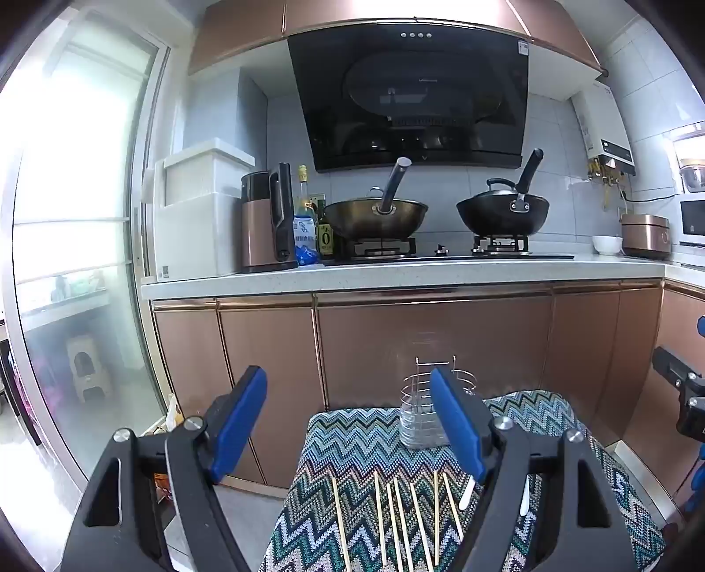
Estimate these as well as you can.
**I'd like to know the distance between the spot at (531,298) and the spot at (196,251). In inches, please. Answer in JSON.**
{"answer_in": 32}

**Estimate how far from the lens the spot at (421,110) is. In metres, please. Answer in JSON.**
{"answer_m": 0.71}

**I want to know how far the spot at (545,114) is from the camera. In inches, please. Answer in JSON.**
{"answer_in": 33}

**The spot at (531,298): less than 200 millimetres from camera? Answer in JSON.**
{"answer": false}

